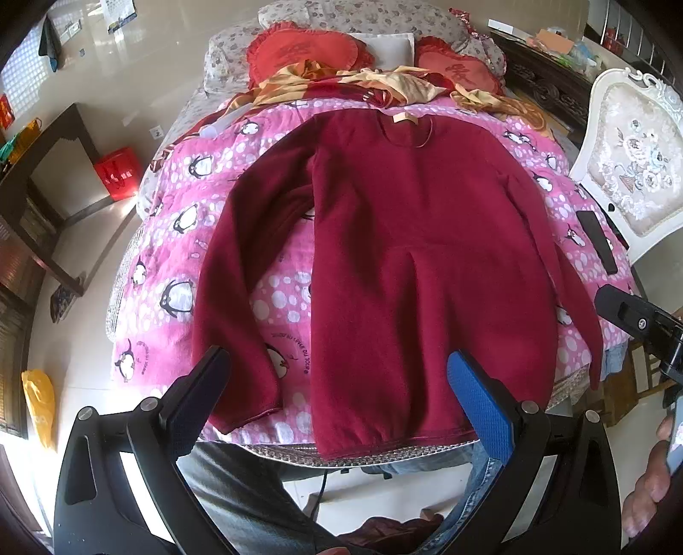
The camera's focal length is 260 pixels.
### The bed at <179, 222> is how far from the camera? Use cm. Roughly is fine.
approximately 34 centimetres

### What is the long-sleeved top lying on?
A pink penguin-patterned blanket

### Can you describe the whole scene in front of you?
I see a bedroom from above, with a long-sleeved top spread out over a patterned cover on a bed. Pillows and a bunched-up cloth lie at the far end, and an ornate white chair stands on the right. My two gripper fingers are open at the bottom of the view, and a person's legs in jeans are visible beneath them.

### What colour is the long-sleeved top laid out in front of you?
Dark red, or maroon

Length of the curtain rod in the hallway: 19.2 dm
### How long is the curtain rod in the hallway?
The curtain rod in the hallway is 19.2 dm long.

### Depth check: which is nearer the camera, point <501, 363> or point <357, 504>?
point <501, 363>

